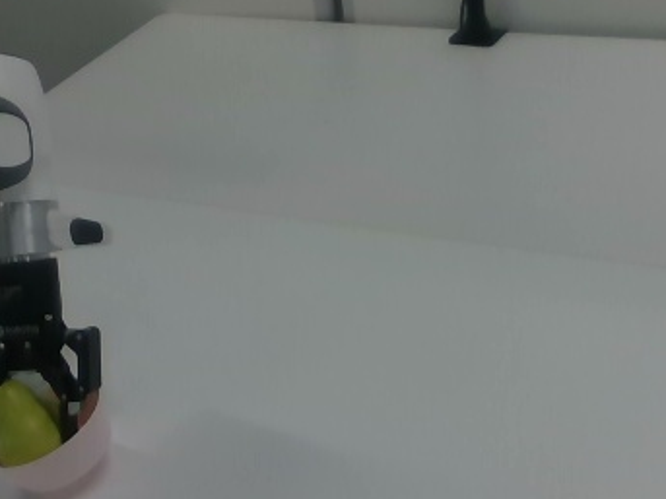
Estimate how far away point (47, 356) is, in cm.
107.3
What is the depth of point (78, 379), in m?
1.07
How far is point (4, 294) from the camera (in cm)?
104.8
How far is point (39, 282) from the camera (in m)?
1.06
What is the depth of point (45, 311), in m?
1.06
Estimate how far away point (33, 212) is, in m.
1.05
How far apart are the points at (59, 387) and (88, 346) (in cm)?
4.7
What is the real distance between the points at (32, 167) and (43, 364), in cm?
17.7
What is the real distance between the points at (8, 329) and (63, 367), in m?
0.06
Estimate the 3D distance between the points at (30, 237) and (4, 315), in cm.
7.3
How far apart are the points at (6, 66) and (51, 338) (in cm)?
24.5
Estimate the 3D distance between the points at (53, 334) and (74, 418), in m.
0.08
